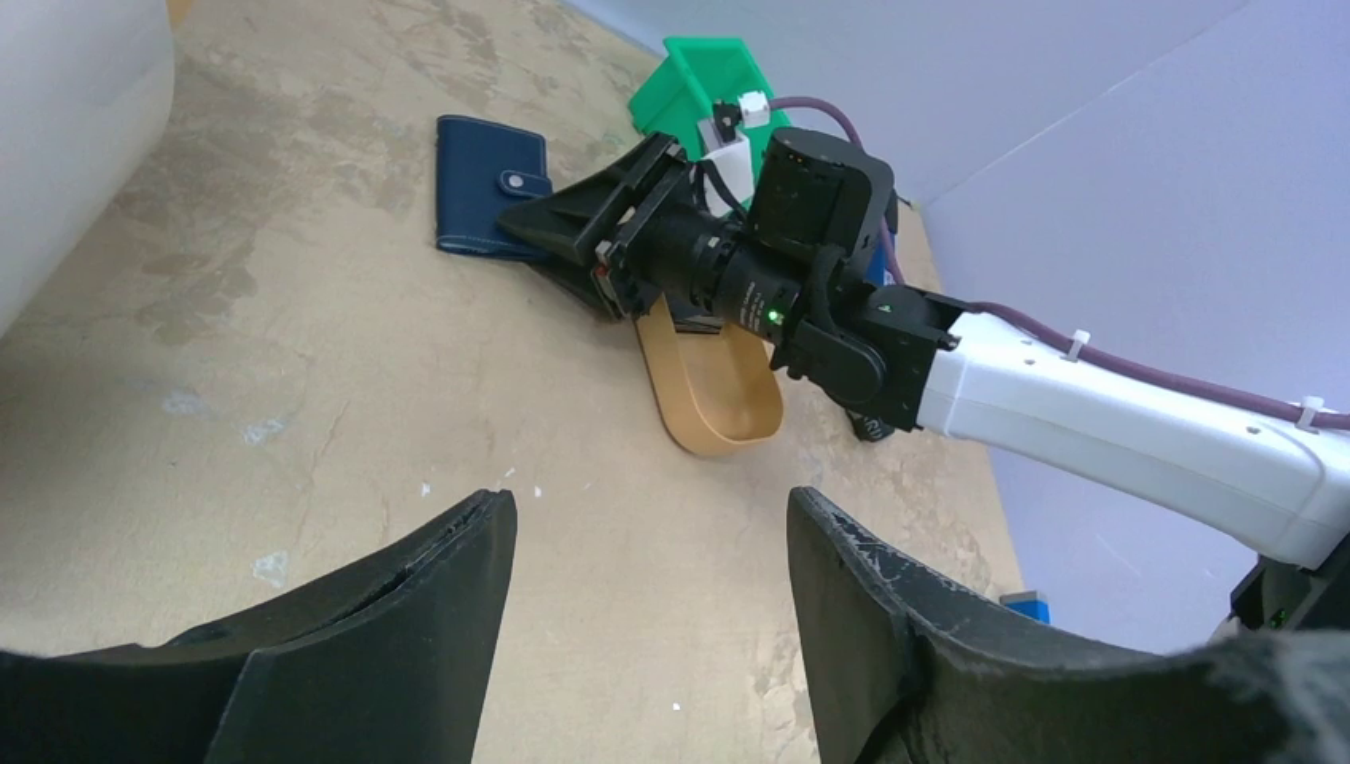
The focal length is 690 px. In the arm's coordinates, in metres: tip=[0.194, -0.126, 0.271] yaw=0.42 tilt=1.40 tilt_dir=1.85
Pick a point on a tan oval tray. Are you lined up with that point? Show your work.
Tan oval tray: pixel (715, 382)
Going straight down, the gripper lands at: (327, 652)
Gap right in the picture ≈ 0.243 m
Gap up in the picture ≈ 0.234 m
Picture right, in the arm's axes = (cos(yaw), sin(yaw)) = (cos(0.42), sin(0.42)) = (0.913, 0.408)
Picture up, in the arm's axes = (-sin(yaw), cos(yaw)) = (-0.408, 0.913)
Move = gap right · picture right + gap up · picture up = 0.243 · (0.913, 0.408) + 0.234 · (-0.408, 0.913) = (0.126, 0.313) m
Goal = tip + move = (0.194, -0.126) + (0.126, 0.313) = (0.320, 0.187) m
Length of the move = √(0.126² + 0.313²) = 0.337 m
Lined up (within 0.02 m)? 0.337 ≥ 0.02, so no
